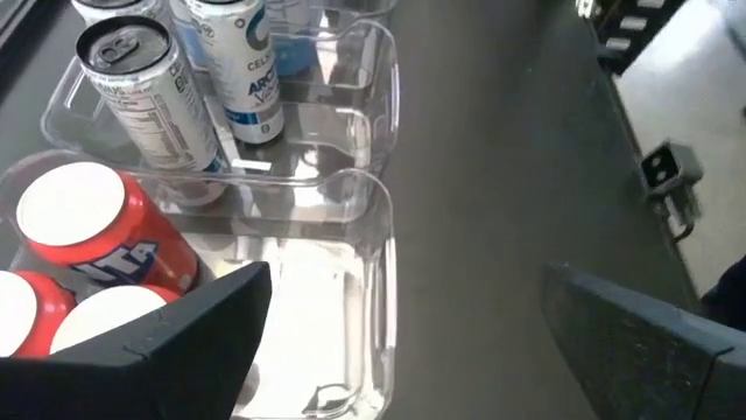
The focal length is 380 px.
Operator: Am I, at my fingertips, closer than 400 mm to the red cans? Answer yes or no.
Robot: Yes.
